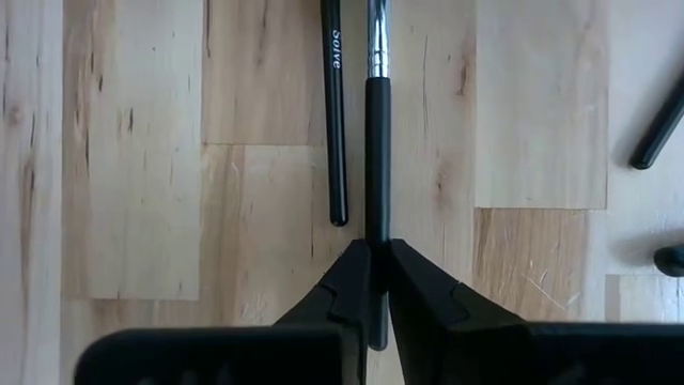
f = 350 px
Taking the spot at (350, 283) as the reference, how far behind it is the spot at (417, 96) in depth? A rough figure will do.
2 cm farther.
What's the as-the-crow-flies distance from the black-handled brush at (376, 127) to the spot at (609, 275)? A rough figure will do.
Best guess: 8 cm.
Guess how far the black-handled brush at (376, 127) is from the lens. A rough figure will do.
It's about 9 cm away.
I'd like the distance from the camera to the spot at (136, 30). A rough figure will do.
The depth is 9 cm.
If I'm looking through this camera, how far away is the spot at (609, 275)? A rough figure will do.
Roughly 9 cm.
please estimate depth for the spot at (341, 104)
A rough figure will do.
Close to 9 cm.
